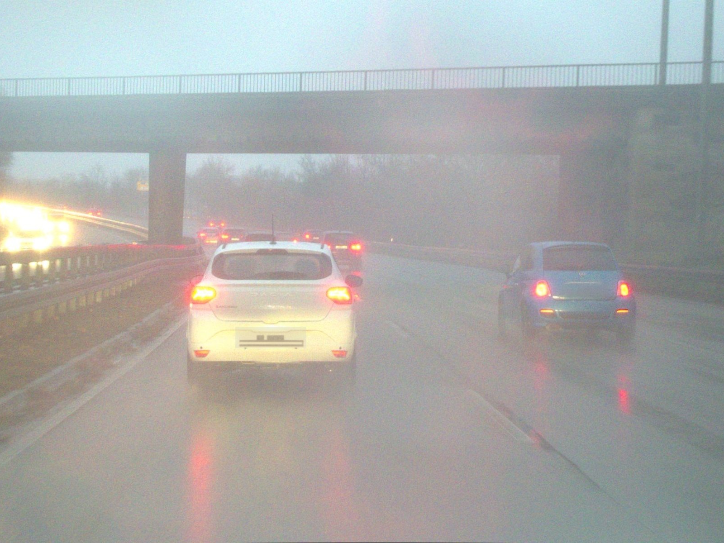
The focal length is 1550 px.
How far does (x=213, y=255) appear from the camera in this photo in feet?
47.5

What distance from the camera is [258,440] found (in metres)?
14.4

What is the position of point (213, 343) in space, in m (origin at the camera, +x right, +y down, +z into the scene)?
(-1.39, 0.67, 14.51)

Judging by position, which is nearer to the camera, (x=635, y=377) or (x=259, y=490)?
(x=259, y=490)

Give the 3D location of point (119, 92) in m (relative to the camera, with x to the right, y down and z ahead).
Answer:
(-1.96, -1.43, 12.54)

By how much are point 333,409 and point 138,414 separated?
5.97ft

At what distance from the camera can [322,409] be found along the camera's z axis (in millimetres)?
14520

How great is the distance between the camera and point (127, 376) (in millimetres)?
14424

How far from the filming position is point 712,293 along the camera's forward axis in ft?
69.3

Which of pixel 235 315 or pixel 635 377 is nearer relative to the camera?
pixel 235 315

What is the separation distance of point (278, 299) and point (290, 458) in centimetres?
147

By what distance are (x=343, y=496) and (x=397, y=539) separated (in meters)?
6.57

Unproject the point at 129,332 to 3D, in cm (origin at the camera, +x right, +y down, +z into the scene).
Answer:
(-218, 57, 1451)

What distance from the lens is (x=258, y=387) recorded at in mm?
14497

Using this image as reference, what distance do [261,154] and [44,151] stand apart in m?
2.67

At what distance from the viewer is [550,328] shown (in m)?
21.2

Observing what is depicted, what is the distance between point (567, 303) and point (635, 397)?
158 centimetres

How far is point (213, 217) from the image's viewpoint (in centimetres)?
1460

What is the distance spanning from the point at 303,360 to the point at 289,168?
1.79 metres

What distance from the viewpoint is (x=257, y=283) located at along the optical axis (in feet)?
47.6

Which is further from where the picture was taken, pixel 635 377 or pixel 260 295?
pixel 635 377
